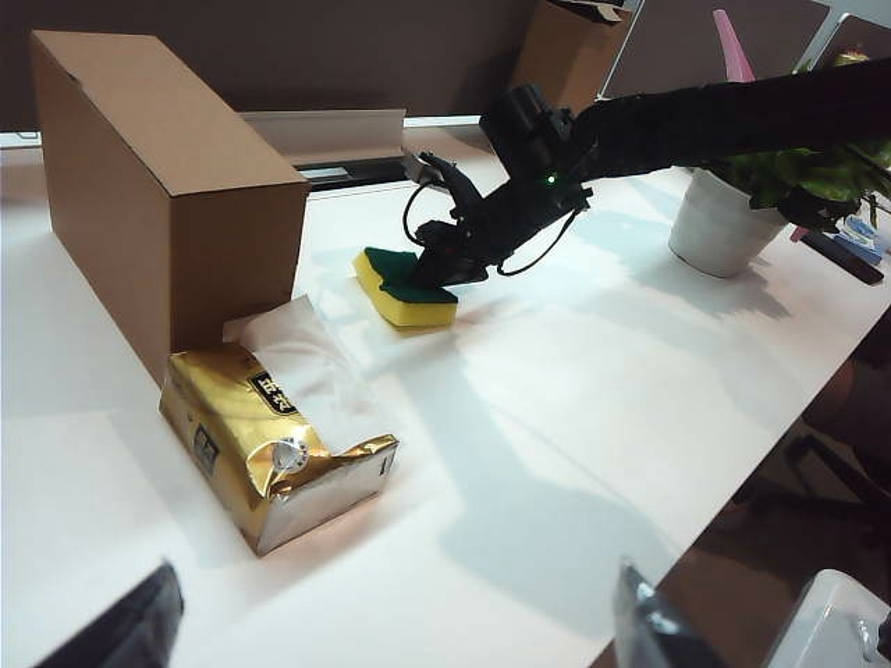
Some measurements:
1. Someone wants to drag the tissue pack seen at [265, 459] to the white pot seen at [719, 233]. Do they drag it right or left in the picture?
right
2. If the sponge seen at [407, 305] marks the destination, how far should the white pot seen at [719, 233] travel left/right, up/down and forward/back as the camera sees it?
415 mm left / 116 mm down / 296 mm back
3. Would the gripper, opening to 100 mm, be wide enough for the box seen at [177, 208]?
nope
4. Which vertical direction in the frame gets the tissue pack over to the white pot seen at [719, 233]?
up
